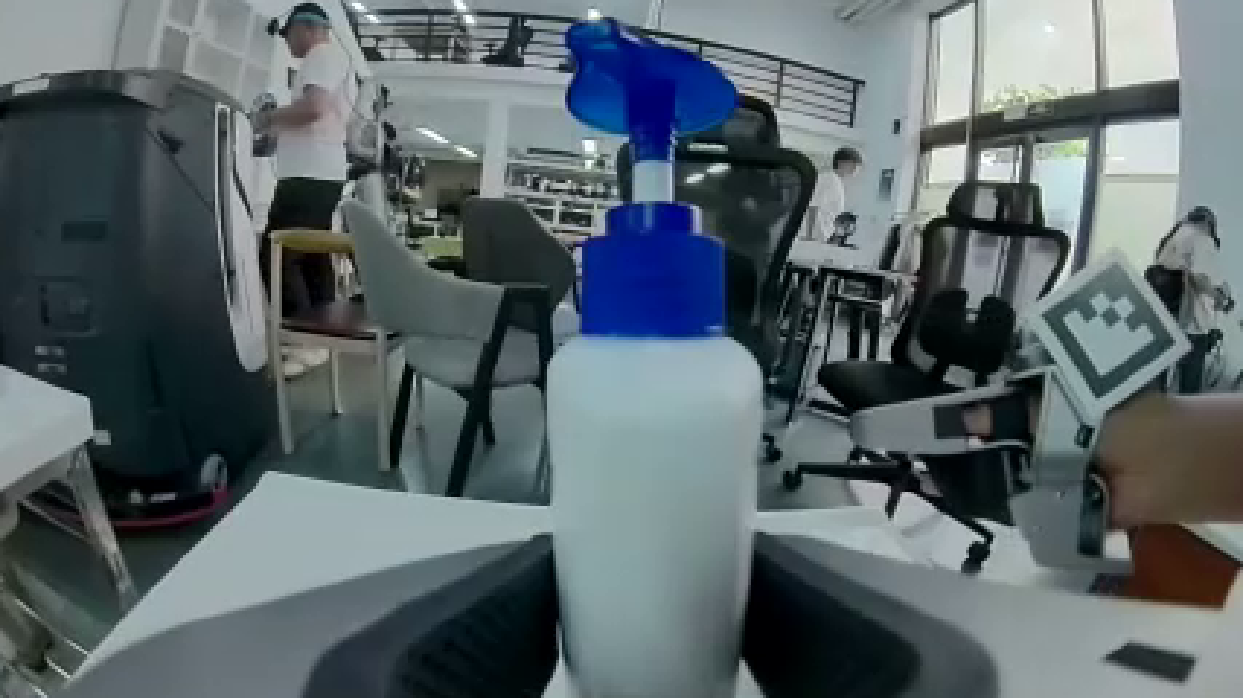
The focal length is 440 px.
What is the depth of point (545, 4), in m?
5.316
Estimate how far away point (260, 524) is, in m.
0.308
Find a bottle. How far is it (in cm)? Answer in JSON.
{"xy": [656, 402], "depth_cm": 8.2}
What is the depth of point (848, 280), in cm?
189.7
